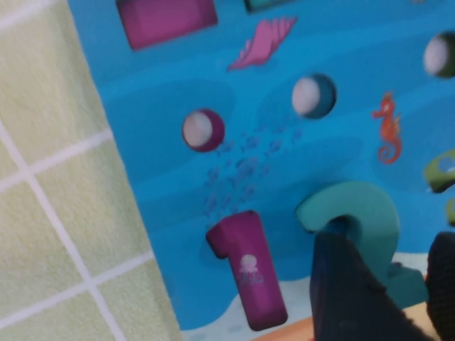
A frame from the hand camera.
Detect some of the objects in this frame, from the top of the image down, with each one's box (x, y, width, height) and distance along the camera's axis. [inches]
- blue puzzle board: [68, 0, 387, 341]; 5.1 in
- green puzzle piece: [424, 149, 31, 44]; 5.2 in
- green puzzle piece: [295, 181, 133, 127]; 5.0 in
- purple number one piece: [206, 211, 82, 120]; 5.3 in

